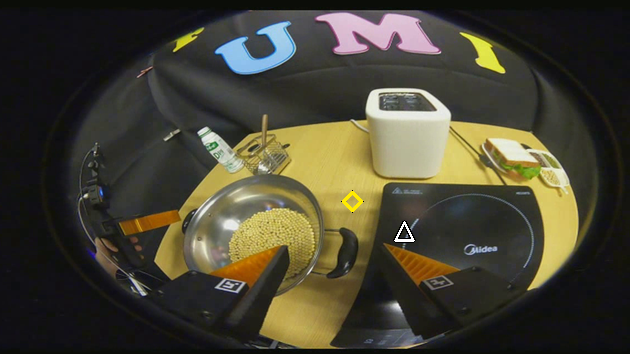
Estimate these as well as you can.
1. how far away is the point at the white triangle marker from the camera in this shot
6.7in
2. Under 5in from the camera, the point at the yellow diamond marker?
No
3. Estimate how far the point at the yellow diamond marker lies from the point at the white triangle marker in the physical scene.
5.3in
